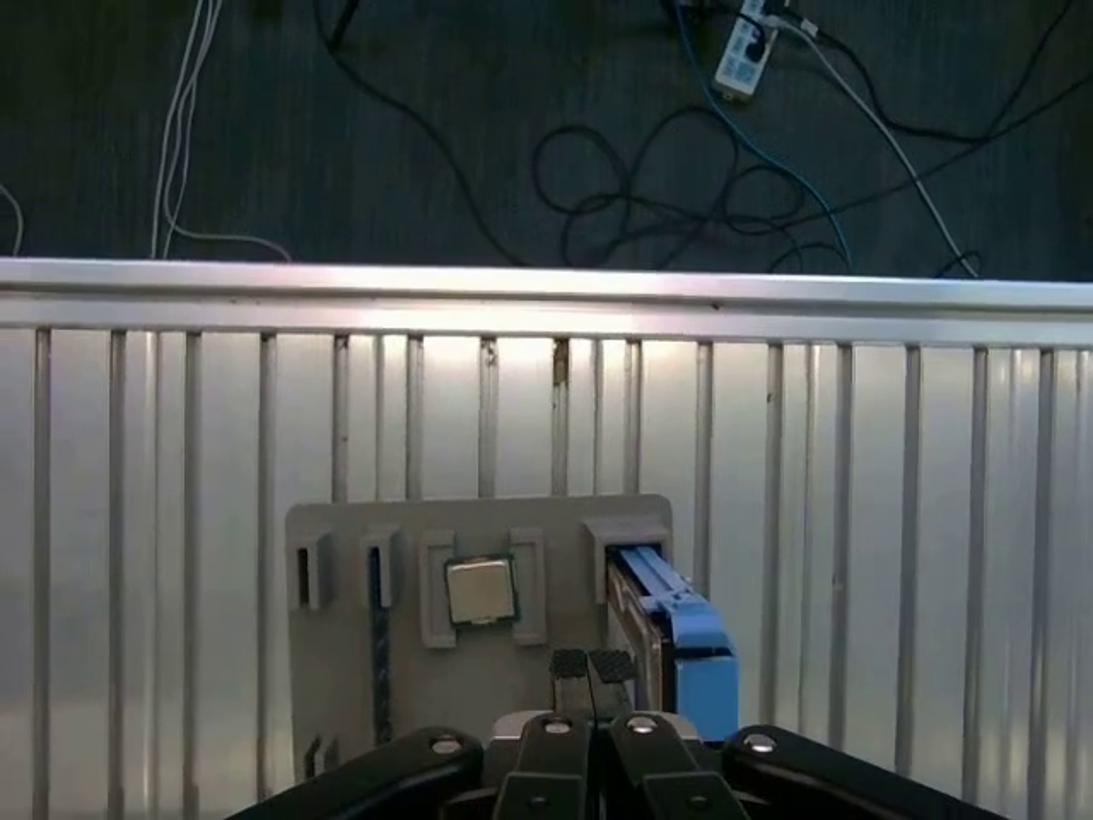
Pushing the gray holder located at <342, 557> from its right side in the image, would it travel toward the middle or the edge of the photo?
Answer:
the edge
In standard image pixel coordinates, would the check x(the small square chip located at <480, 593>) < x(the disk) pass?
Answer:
yes
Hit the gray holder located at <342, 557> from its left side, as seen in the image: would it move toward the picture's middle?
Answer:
yes
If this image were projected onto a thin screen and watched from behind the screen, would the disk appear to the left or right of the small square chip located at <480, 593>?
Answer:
left
